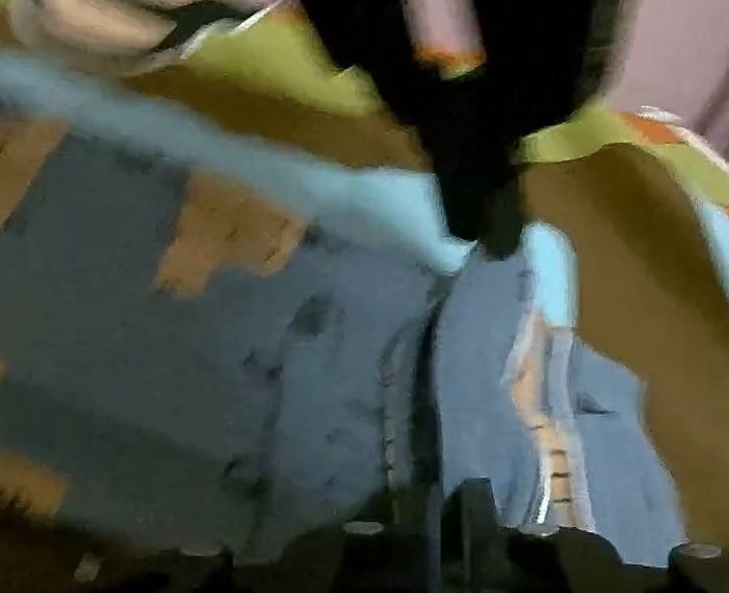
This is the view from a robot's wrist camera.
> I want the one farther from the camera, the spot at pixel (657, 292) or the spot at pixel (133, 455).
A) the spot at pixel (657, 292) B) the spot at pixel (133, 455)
A
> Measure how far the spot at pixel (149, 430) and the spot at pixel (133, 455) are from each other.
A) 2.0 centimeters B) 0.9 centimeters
B
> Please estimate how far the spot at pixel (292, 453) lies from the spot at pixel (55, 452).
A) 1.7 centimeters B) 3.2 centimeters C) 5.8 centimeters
C
